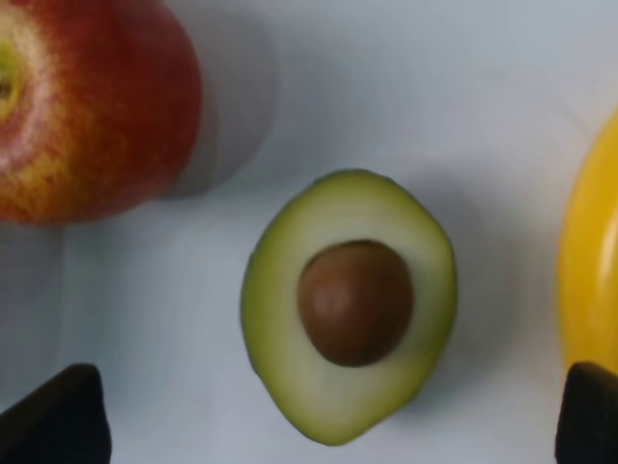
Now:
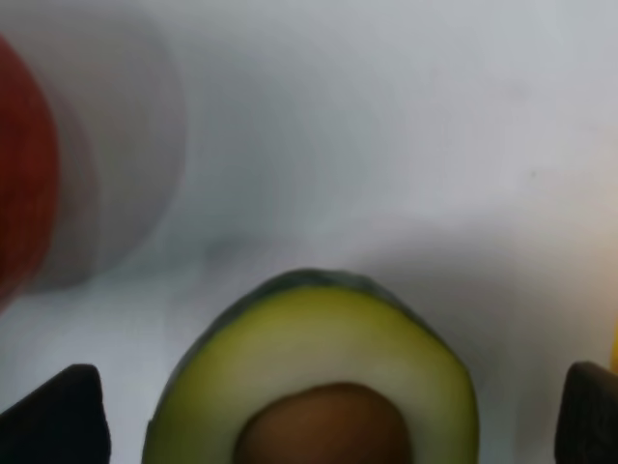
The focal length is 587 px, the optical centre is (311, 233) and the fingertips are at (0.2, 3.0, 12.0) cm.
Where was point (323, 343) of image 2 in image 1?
[357, 211]
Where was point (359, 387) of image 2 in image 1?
[380, 243]
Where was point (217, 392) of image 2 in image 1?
[292, 238]
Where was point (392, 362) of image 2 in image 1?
[401, 228]
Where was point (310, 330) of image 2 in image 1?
[350, 201]
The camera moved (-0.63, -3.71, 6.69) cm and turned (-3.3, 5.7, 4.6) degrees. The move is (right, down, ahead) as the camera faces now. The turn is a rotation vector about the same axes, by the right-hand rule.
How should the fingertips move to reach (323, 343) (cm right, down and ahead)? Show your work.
Match in image 1: (357, 211)
Lens distortion: small
Corrected for the turn = (357, 211) rotated by (3.3, -5.7, -4.6) degrees = (295, 176)
Shift in y = 176 - 343 = -167 px
Pixels from centre = 176 - 233 = -57 px
Depth = (focal length * move down - pixels from centre * move ahead) / shift = (587 * (-3.71) - (-57) * 6.69) / (-167) = (-2177.77 - (-381.33)) / (-167) = -1796.44 / (-167) = 10.8 cm
Right of the camera = (x - centre x) * depth / focal length = (323 - 311) * 10.8 / 587 = 0.2 cm
Down from the camera = (y - centre y) * depth / focal length = (343 - 233) * 10.8 / 587 = 2.0 cm
From the fingertips = (right, down, depth) - fingertips = (0.2, 2.0, 10.8) - (0.2, 3.0, 12.0) = (0.0, -1.0, -1.2) cm
Between the fingers? maybe
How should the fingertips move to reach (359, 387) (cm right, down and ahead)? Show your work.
Match in image 1: (380, 243)
Lens distortion: small
Corrected for the turn = (380, 243) rotated by (3.3, -5.7, -4.6) degrees = (321, 206)
Shift in y = 206 - 387 = -181 px
Pixels from centre = 206 - 233 = -27 px
Depth = (focal length * move down - pixels from centre * move ahead) / shift = (587 * (-3.71) - (-27) * 6.69) / (-181) = (-2177.77 - (-180.63)) / (-181) = -1997.14 / (-181) = 11.0 cm
Right of the camera = (x - centre x) * depth / focal length = (359 - 311) * 11.0 / 587 = 0.9 cm
Down from the camera = (y - centre y) * depth / focal length = (387 - 233) * 11.0 / 587 = 2.9 cm
From the fingertips = (right, down, depth) - fingertips = (0.9, 2.9, 11.0) - (0.2, 3.0, 12.0) = (0.7, -0.1, -1.0) cm
Between the fingers? yes
